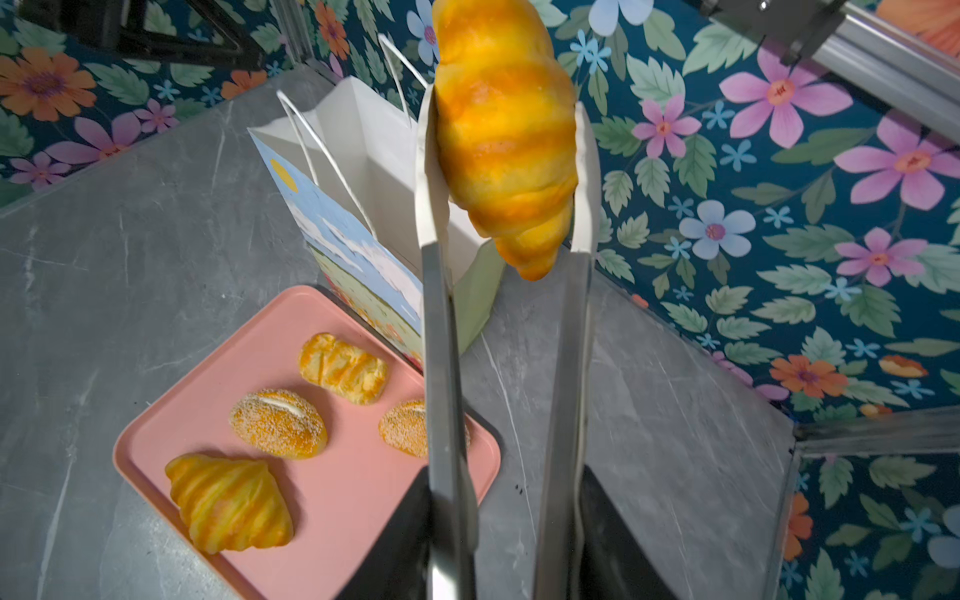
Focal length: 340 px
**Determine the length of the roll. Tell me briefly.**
4.3 inches, roughly.

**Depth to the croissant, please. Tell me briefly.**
I'd estimate 4.2 inches.

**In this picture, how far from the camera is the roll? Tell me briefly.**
It's about 14.9 inches away.

